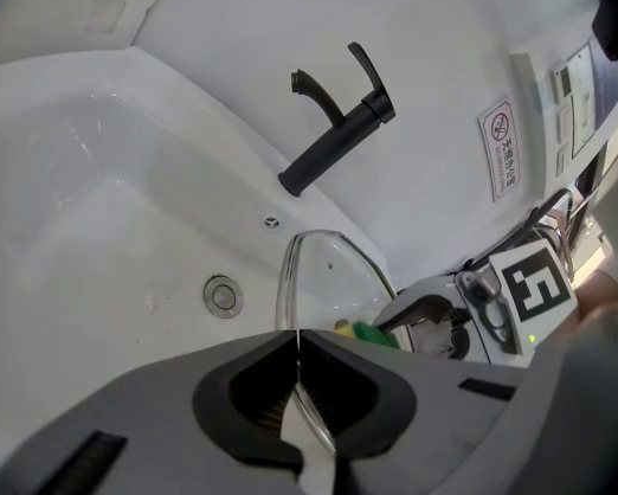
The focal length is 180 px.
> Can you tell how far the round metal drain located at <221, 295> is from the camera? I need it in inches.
approx. 8.8 inches
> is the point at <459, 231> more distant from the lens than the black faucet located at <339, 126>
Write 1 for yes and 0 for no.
1
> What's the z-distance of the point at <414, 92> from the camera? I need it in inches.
approx. 9.0 inches
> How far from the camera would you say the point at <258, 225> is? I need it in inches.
approx. 9.2 inches
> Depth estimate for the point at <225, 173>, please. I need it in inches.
approx. 7.4 inches
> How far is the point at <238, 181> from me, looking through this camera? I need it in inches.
approx. 7.7 inches
